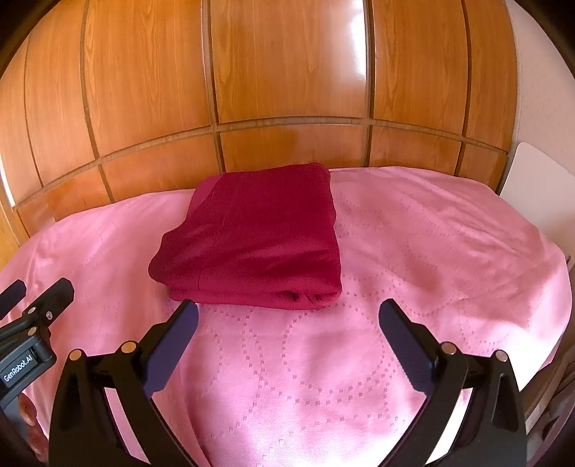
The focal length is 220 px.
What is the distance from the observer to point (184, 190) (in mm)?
487

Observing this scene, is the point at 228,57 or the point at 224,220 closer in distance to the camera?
the point at 224,220

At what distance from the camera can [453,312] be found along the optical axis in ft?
0.639

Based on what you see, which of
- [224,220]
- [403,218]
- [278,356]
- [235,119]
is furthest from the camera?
[235,119]

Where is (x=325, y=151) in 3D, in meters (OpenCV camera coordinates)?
(0.105, -0.228, 0.554)

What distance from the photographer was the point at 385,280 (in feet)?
0.817

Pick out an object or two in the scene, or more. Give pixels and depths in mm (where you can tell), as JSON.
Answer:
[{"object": "white panel", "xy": [536, 180]}, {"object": "dark red garment", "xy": [259, 241], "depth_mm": 240}, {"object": "pink bedspread", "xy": [413, 252], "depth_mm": 288}]

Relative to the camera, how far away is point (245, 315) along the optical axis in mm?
220

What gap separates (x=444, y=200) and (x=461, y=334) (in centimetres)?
36.6

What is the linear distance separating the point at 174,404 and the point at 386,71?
73.3 cm

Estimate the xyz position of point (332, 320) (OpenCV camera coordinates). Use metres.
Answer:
(0.047, 0.085, 0.210)

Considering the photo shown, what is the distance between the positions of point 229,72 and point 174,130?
20.2 cm

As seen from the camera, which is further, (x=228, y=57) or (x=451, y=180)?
(x=451, y=180)

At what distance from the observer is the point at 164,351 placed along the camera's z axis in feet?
0.227

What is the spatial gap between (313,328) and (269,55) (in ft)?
1.772

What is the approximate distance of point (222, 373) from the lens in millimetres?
165

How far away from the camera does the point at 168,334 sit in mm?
74

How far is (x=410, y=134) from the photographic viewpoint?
52.5 centimetres
